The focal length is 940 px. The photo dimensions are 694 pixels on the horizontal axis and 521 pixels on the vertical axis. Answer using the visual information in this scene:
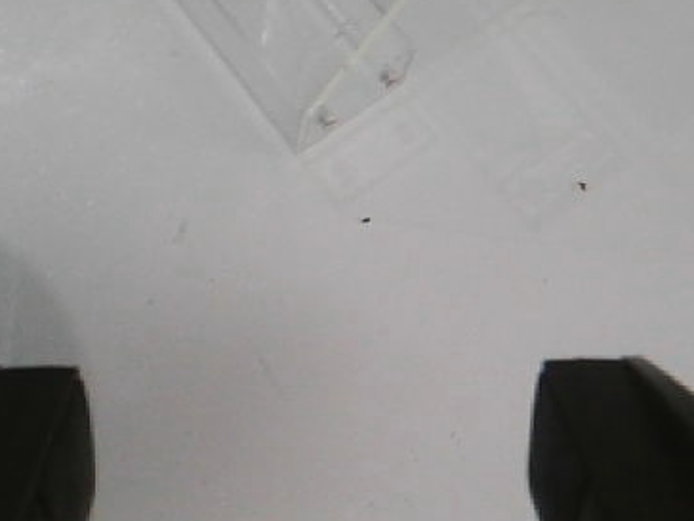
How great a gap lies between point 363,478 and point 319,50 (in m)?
0.170

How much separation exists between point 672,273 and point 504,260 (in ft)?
0.215

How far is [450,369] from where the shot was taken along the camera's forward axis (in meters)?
0.351

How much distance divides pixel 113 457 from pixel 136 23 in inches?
6.76

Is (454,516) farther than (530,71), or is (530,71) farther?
(530,71)

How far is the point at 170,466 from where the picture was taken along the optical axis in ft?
1.077

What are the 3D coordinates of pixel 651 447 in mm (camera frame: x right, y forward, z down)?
(30, 96, 18)

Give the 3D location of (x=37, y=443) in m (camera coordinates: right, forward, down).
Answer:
(-0.031, 0.095, 0.018)

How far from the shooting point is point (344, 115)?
37.3 centimetres

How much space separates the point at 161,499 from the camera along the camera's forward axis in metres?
0.325

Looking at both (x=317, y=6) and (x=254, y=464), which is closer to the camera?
(x=254, y=464)

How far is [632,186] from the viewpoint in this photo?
1.258 ft

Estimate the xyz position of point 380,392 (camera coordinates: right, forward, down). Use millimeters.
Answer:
(12, 345, 47)

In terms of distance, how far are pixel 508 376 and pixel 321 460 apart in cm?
7.5

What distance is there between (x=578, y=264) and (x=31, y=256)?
0.680 ft

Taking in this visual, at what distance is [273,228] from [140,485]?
0.340 feet

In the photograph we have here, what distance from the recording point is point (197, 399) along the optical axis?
336mm

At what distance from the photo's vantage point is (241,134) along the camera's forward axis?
1.206 feet

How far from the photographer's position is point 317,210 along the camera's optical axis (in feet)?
1.188

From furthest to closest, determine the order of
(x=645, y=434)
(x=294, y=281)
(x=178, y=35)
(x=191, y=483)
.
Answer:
(x=178, y=35), (x=294, y=281), (x=191, y=483), (x=645, y=434)

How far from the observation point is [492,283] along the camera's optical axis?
363mm

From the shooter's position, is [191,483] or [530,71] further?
[530,71]

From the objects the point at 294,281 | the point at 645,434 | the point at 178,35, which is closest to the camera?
the point at 645,434
